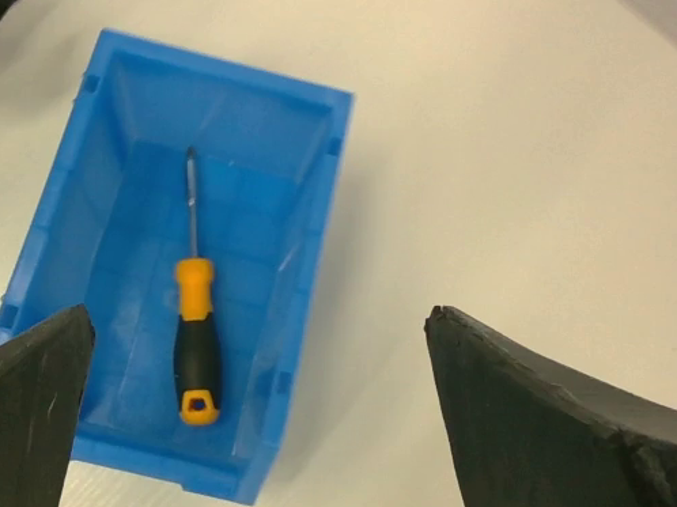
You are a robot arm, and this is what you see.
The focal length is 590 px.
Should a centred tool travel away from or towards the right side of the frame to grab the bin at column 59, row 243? away from
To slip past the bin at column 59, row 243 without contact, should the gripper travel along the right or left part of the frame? right
